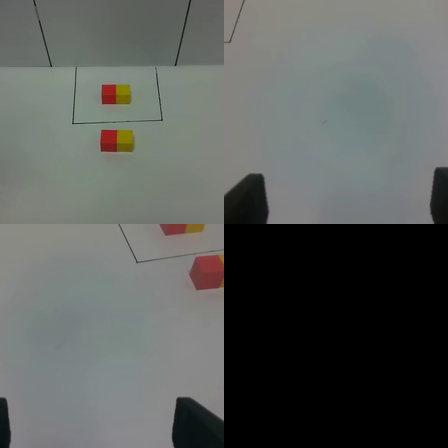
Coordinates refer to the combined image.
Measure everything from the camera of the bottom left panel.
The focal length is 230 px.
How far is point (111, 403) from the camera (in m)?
0.314
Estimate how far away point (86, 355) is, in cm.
35.8
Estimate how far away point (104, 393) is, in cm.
32.3
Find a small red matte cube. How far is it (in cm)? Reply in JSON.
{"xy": [208, 271], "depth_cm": 40.3}
